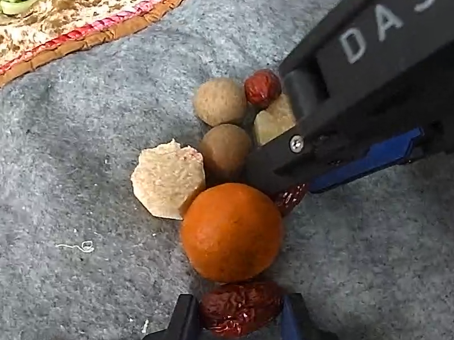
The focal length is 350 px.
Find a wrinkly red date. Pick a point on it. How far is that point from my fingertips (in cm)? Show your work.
Where the fingertips would meet: at (238, 306), depth ≈ 13.1 cm
Wrinkly red date: at (240, 308), depth ≈ 11.1 cm
Forward = object depth - fingertip depth = 11.1 - 13.1 = -2.0 cm
Right of the fingertips ≈ 0.1 cm
Down from the fingertips ≈ -0.5 cm
Straight-line distance = √(forward² + right² + down²) = √((-2.0)² + 0.1² + (-0.5)²) = 2.1 cm
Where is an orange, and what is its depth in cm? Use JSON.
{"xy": [231, 232], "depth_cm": 10.8}
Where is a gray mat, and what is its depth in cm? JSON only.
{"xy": [43, 183], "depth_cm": 13.0}
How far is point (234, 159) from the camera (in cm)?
12.9
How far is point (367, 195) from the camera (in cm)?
13.8
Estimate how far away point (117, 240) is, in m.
0.130
